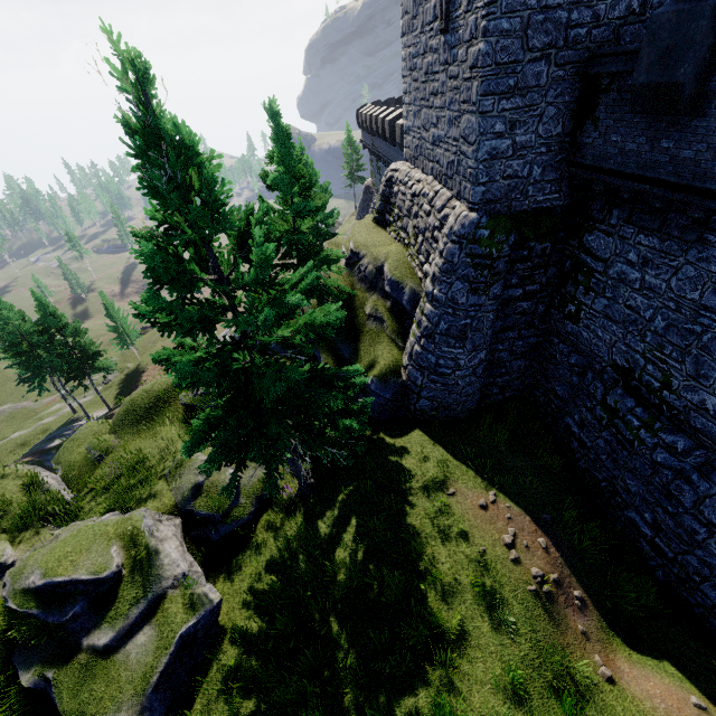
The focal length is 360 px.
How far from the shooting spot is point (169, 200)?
612 centimetres

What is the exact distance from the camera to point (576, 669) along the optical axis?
8359 mm

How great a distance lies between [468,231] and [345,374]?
21.9ft

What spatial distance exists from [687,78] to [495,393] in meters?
10.9

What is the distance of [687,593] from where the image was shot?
9.84m

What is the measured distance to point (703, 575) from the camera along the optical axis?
31.0ft

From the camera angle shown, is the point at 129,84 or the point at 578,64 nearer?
the point at 129,84

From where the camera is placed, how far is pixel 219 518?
12.5 m

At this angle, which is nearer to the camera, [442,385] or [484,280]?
[484,280]

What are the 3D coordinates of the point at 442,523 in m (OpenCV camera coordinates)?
(2.65, 5.17, 11.22)

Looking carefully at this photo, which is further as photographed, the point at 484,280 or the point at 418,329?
the point at 418,329

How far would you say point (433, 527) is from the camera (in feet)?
36.6

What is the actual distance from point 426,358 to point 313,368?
5936 mm

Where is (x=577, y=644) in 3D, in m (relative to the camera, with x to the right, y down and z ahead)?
(5.38, 7.03, 8.77)

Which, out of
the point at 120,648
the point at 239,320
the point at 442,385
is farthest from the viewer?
the point at 442,385

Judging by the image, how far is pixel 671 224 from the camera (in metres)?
9.07

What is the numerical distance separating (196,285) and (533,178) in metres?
10.8

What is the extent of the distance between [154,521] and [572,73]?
1820 cm

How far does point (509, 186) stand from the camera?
11539 mm

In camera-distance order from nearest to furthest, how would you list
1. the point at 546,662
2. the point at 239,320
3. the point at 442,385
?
1. the point at 239,320
2. the point at 546,662
3. the point at 442,385

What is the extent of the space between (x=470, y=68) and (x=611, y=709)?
53.9ft

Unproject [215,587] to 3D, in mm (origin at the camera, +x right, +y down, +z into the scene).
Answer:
(-4554, 7340, 11430)

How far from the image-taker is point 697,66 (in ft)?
23.4
